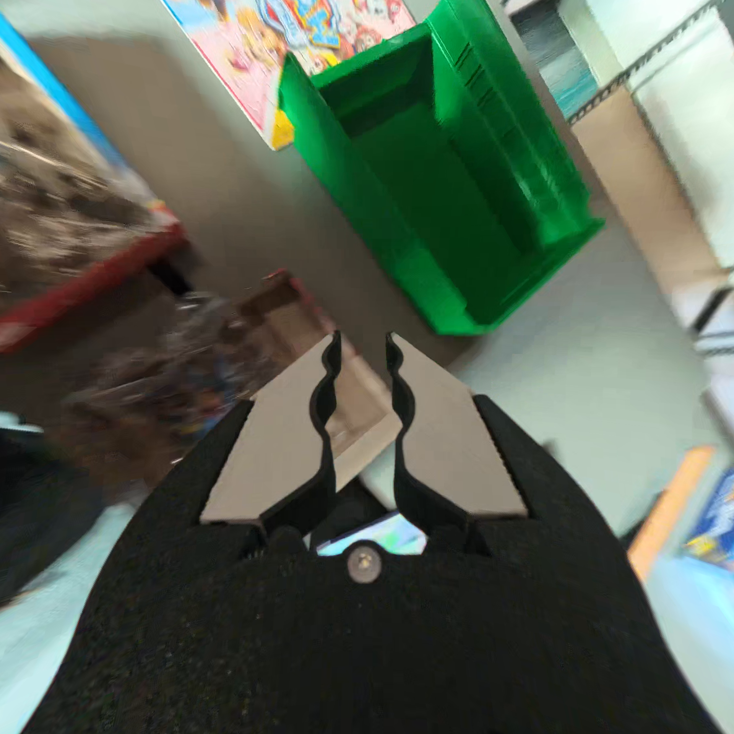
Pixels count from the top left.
Query: Let me know whether the point at (318, 294) is farther from the camera than 30 inches.
[a] Yes
[b] No
Result: b
Query: Is the point at (550, 171) nearer than 20 inches to the camera or not?
[a] Yes
[b] No
Result: a
Query: Please report the distance between the lens and the point at (571, 637).
[a] 1.7 inches
[b] 6.4 inches
[c] 0.9 inches
[d] 3.3 inches
Result: a
Query: I want to know how far the point at (732, 540) is from the camera.
[a] 6.0 inches
[b] 11.0 inches
[c] 37.0 inches
[d] 20.2 inches
Result: d
Query: In this picture, how far from the camera is the point at (419, 305)?
[a] 13.8 inches
[b] 8.3 inches
Result: a
Query: Report the depth value at the point at (643, 560).
[a] 20.5 inches
[b] 70.0 inches
[c] 37.8 inches
Result: a
Query: Roughly how far is the point at (643, 560) from the point at (80, 255) in the actual scene?
[a] 20.1 inches
[b] 7.0 inches
[c] 34.1 inches
[d] 11.9 inches
Result: c
